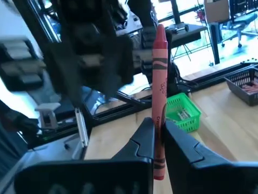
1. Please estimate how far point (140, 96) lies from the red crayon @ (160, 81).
73.3 cm
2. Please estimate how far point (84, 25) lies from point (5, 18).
328.5 cm
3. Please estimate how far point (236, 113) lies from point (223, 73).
26.6 cm
